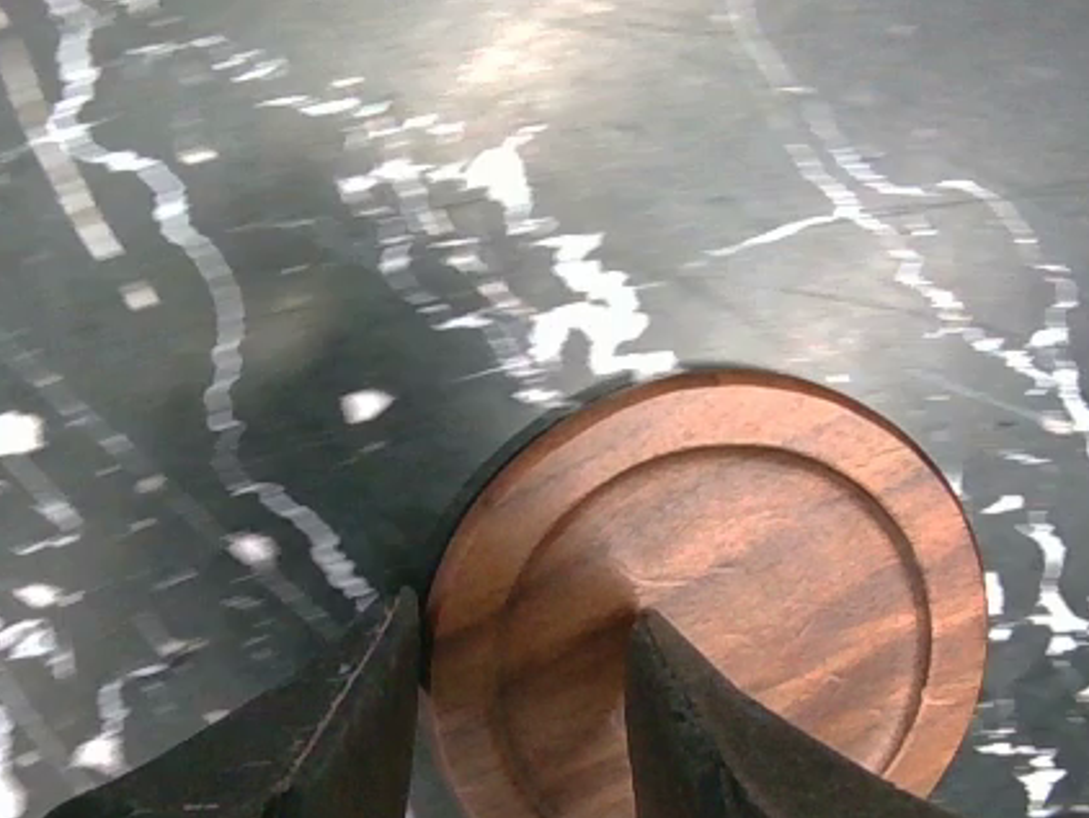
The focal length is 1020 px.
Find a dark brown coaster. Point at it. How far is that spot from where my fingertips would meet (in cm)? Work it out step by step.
Where the fingertips would meet: pixel (518, 628), depth: about 14.9 cm
Dark brown coaster: pixel (752, 507), depth: about 14.8 cm
Forward = object depth - fingertip depth = 14.8 - 14.9 = -0.1 cm
Right of the fingertips: about 3.4 cm
Down from the fingertips: about -1.8 cm
Distance = sqrt(forward^2 + right^2 + down^2) = sqrt((-0.1)^2 + 3.4^2 + (-1.8)^2) = 3.8 cm
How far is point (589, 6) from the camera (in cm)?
13.6
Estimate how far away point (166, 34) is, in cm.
13.0
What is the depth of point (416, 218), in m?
0.14
